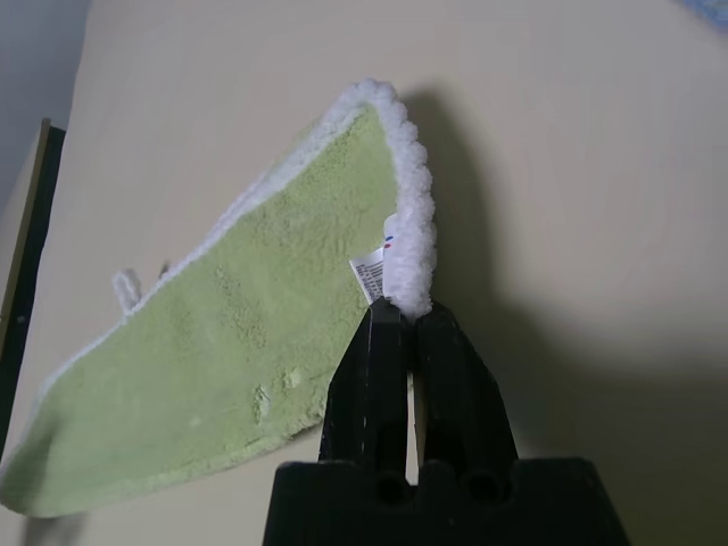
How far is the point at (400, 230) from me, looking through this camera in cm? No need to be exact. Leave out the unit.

13

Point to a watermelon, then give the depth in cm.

Not in view

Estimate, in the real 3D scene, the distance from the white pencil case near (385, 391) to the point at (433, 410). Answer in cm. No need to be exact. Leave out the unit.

No white pencil case in this image

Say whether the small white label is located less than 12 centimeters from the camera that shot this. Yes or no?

No

